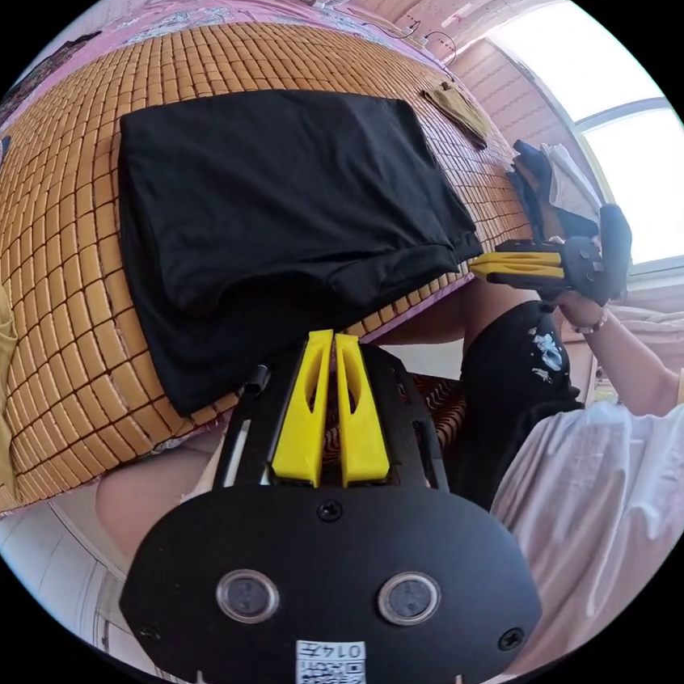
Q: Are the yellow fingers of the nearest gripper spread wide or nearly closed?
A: Nearly closed
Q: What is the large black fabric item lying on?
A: A tan tiled mat
Q: I'd like to know which is nearer the camera: the point at column 271, row 204 or point column 182, row 299.
A: point column 182, row 299
Q: Point column 278, row 282 or point column 502, row 417: which one is nearer the camera?
A: point column 278, row 282
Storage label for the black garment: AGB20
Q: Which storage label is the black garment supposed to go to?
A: The black garment should go to AGB20.
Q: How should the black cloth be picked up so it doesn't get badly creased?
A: Gently, by its edges or corners
